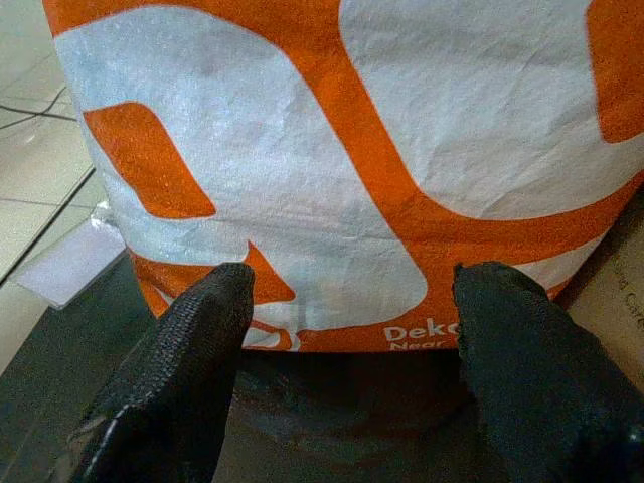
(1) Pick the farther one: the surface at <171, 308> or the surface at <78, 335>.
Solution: surface at <78, 335>
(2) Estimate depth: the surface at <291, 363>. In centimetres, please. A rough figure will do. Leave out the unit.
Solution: 29
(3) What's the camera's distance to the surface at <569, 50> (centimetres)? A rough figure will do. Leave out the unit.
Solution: 13
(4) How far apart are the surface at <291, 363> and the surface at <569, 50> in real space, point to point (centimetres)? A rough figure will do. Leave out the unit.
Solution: 25
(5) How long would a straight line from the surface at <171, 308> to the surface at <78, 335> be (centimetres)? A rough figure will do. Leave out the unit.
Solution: 28
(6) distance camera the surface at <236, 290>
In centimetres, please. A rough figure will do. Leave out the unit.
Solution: 9
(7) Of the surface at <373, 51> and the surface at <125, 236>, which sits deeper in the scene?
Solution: surface at <125, 236>
